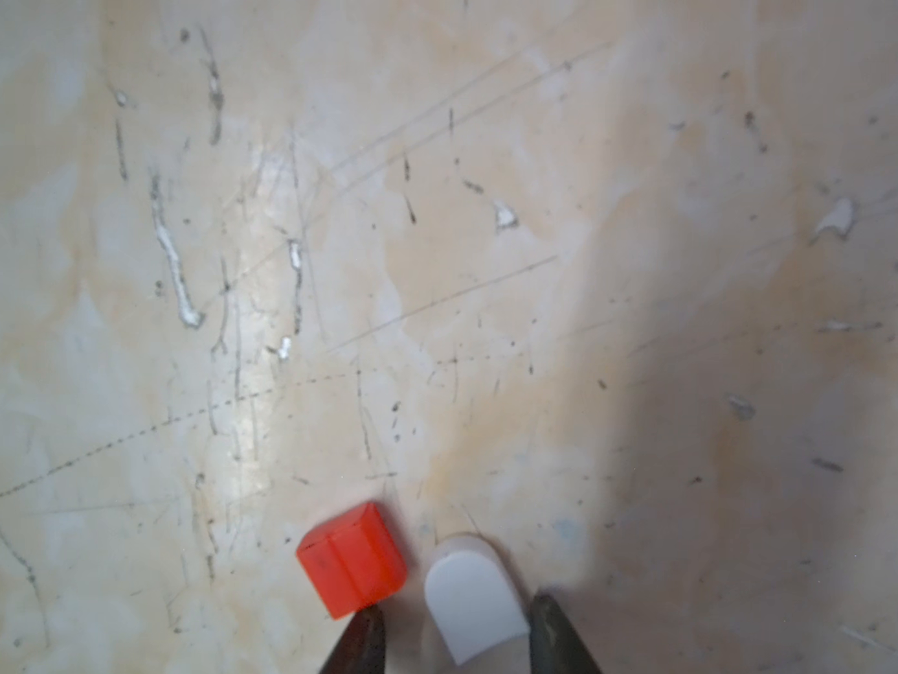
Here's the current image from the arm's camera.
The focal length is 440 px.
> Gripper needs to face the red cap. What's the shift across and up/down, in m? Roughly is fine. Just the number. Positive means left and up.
[0.02, 0.02]
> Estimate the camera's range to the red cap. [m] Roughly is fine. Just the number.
0.09
